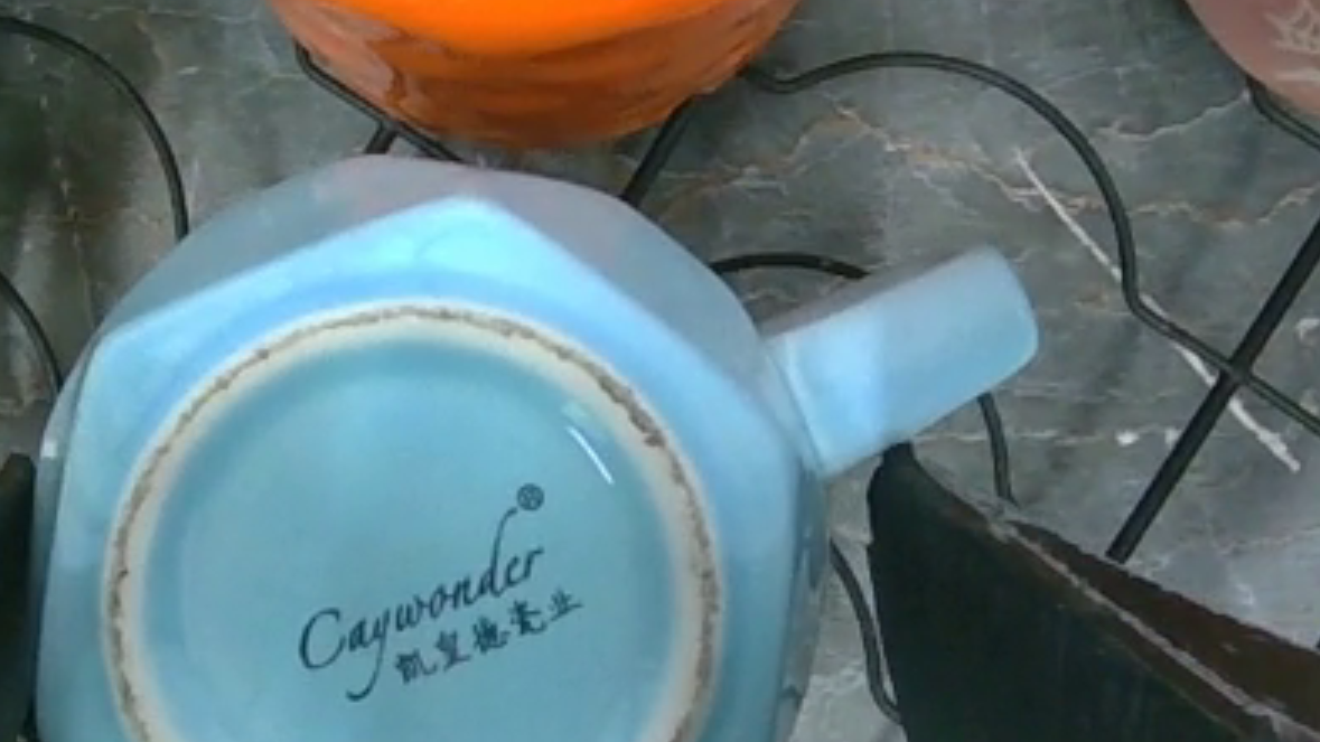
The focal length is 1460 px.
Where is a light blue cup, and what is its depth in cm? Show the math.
Location: (445, 448)
Opposite edges: (121, 303), (797, 703)
Apparent size = sqrt((797 - 121)^2 + (703 - 303)^2) = 785 px
Actual size: about 6.5 cm
Depth = focal length * actual size / apparent size = 1460 * 6.5 / 785 = 12.1 cm
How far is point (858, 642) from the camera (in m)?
0.240
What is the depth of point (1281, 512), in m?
0.237
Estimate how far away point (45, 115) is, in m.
0.248
